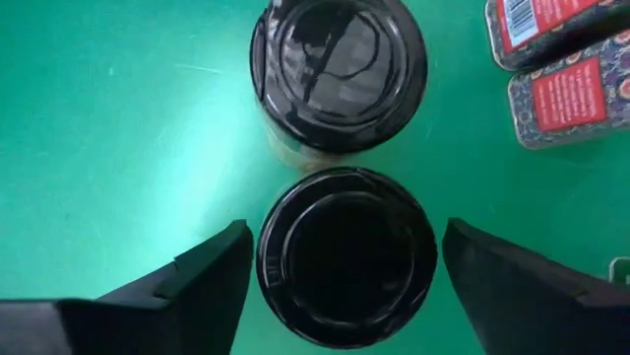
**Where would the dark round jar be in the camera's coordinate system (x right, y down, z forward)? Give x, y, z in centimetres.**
(0.7, 1.7, 7.5)

